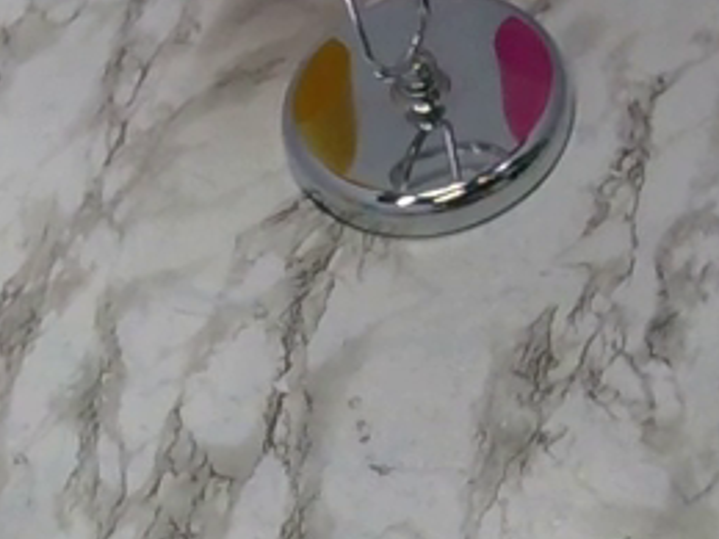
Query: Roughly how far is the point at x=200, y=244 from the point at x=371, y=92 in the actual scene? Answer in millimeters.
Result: 117 millimeters
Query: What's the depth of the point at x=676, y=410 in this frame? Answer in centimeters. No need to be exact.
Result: 46 centimeters
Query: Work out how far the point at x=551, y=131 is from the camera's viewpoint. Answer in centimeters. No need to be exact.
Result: 54 centimeters
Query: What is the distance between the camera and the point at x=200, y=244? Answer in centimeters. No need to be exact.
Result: 56 centimeters
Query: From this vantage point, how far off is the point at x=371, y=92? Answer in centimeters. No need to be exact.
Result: 57 centimeters
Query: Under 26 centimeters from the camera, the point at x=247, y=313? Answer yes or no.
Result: No
